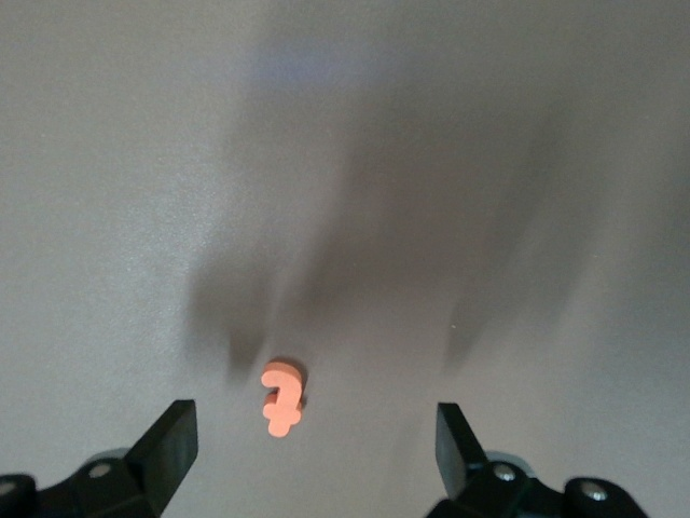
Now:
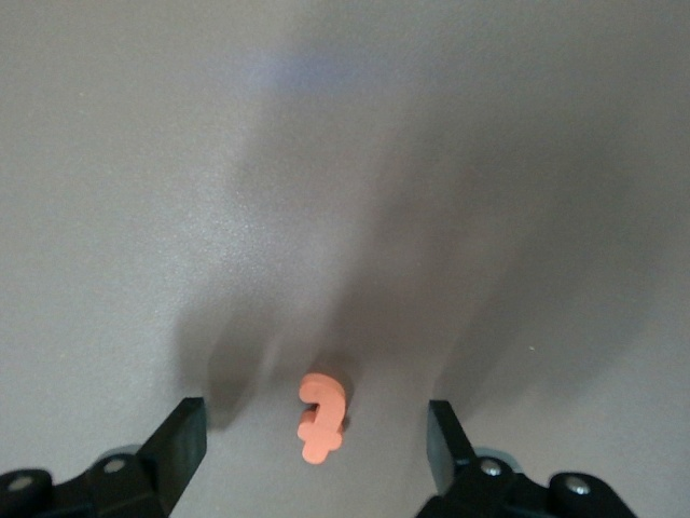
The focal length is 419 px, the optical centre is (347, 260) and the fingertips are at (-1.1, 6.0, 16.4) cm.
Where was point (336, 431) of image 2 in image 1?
[296, 408]
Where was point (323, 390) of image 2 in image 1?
[282, 376]
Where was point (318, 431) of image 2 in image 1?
[280, 409]
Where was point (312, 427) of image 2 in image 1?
[275, 407]
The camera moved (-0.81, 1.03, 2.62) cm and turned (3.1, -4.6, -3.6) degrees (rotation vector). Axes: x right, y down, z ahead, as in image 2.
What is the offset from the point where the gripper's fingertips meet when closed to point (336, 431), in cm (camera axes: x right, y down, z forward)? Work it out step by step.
Same point in image 1: (296, 408)
Lens distortion: small
Corrected for the turn = (296, 408) rotated by (-3.1, 4.6, 3.6) degrees = (319, 430)
Parallax in x = 319 - 336 = -17 px
Pixels from centre = 319 - 347 = -28 px
Depth = (focal length × move right - pixels from centre × move ahead) / parallax = (419 × (-0.81) - (-28) × 2.62) / (-17) = (-339.39 - (-73.36)) / (-17) = -266.03 / (-17) = 15.6 cm
Right of the camera = (x - centre x) × depth / focal length = (336 - 347) × 15.6 / 419 = -0.4 cm
Down from the camera = (y - centre y) × depth / focal length = (431 - 260) × 15.6 / 419 = 6.4 cm
Offset = (right, down, depth) - fingertips = (-0.4, 6.4, 15.6) - (-1.1, 6.0, 16.4) = (0.7, 0.4, -0.8) cm
Would the fingertips close on that exact spot? yes
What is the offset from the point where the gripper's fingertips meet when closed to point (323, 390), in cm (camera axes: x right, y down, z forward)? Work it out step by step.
Same point in image 1: (282, 376)
Lens distortion: small
Corrected for the turn = (282, 376) rotated by (-3.1, 4.6, 3.6) degrees = (307, 396)
Parallax in x = 307 - 323 = -16 px
Pixels from centre = 307 - 347 = -40 px
Depth = (focal length × move right - pixels from centre × move ahead) / parallax = (419 × (-0.81) - (-40) × 2.62) / (-16) = (-339.39 - (-104.8)) / (-16) = -234.59 / (-16) = 14.7 cm
Right of the camera = (x - centre x) × depth / focal length = (323 - 347) × 14.7 / 419 = -0.8 cm
Down from the camera = (y - centre y) × depth / focal length = (390 - 260) × 14.7 / 419 = 4.6 cm
Offset = (right, down, depth) - fingertips = (-0.8, 4.6, 14.7) - (-1.1, 6.0, 16.4) = (0.3, -1.4, -1.7) cm
Would the fingertips close on that exact spot? maybe
